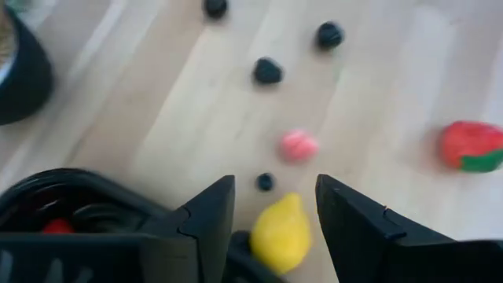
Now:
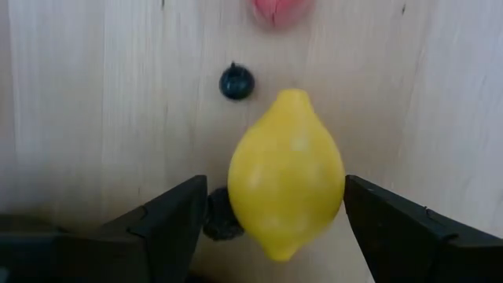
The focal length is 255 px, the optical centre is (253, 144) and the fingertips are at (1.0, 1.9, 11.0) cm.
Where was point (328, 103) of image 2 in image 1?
[310, 206]
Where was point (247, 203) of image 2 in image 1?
[261, 246]
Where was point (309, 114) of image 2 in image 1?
[299, 209]
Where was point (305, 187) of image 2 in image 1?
[291, 246]
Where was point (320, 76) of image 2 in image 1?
[307, 190]
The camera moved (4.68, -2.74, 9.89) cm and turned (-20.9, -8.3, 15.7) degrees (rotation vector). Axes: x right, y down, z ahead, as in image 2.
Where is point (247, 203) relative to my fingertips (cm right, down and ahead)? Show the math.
Match in image 1: (261, 246)
Lens distortion: small
Corrected for the turn = (261, 246) rotated by (20.9, 8.3, -15.7) degrees = (310, 139)
Parallax in y = 139 − 203 = -64 px
Pixels from centre = 139 − 144 = -5 px
Depth = (focal length × move down − pixels from centre × move ahead) ÷ parallax = (255 × (-2.74) − (-5) × 9.89) ÷ (-64) = (-698.7 − (-49.45)) ÷ (-64) = -649.25 ÷ (-64) = 10.1 cm
Right of the camera = (x − centre x) × depth ÷ focal length = (247 − 253) × 10.1 ÷ 255 = -0.2 cm
Down from the camera = (y − centre y) × depth ÷ focal length = (203 − 144) × 10.1 ÷ 255 = 2.3 cm
From the fingertips = (right, down, depth) − fingertips = (-0.2, 2.3, 10.1) − (1.0, 1.9, 11.0) = (-1.2, 0.4, -0.9) cm
Would the fingertips close on that exact spot? yes
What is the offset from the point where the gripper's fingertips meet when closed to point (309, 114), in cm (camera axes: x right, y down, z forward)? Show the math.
Match in image 1: (299, 209)
Lens distortion: small
Corrected for the turn = (299, 209) rotated by (20.9, 8.3, -15.7) degrees = (341, 96)
Parallax in x = 341 − 309 = 32 px
Pixels from centre = 341 − 253 = 88 px
Depth = (focal length × move right − pixels from centre × move ahead) ÷ parallax = (255 × 4.68 − 88 × 9.89) ÷ 32 = (1193.4 − 870.32) ÷ 32 = 323.08 ÷ 32 = 10.1 cm
Right of the camera = (x − centre x) × depth ÷ focal length = (309 − 253) × 10.1 ÷ 255 = 2.2 cm
Down from the camera = (y − centre y) × depth ÷ focal length = (114 − 144) × 10.1 ÷ 255 = -1.2 cm
From the fingertips = (right, down, depth) − fingertips = (2.2, -1.2, 10.1) − (1.0, 1.9, 11.0) = (1.2, -3.1, -0.9) cm
Would the fingertips close on that exact spot? no
